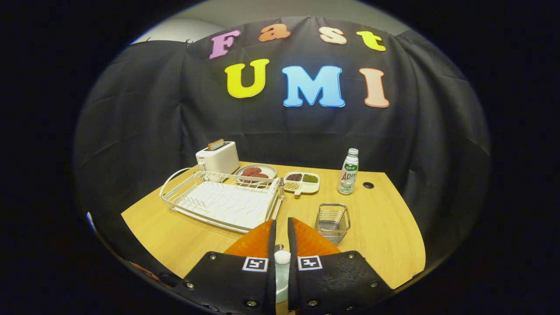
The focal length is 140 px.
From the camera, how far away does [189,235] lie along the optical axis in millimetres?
303

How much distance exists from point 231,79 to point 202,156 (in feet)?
2.04

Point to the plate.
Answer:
[282,282]

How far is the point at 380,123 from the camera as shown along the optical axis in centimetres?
67.3

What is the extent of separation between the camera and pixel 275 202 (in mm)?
466

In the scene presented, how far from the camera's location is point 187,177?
0.66 meters

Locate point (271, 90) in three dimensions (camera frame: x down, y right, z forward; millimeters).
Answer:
(-485, -72, 734)

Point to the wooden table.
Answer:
(385,236)

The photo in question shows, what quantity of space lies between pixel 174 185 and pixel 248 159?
0.52 meters

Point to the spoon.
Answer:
[282, 256]

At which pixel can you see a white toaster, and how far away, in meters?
(218,158), 0.578 meters

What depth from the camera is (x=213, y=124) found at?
882 mm

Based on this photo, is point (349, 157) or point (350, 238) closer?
point (350, 238)

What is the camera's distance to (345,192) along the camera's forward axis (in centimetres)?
51.1

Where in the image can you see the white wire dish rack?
(223, 202)

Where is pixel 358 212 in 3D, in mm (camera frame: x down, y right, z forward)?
(188, 249, 408)

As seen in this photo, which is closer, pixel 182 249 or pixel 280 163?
pixel 182 249

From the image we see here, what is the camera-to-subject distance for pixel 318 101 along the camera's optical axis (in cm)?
71.3

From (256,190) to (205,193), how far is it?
0.705 feet

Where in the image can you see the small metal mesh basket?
(332, 222)

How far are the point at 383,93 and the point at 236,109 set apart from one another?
3.010ft

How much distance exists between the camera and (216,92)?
78.2 centimetres

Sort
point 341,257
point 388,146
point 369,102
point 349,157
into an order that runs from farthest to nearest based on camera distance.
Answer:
1. point 388,146
2. point 369,102
3. point 349,157
4. point 341,257
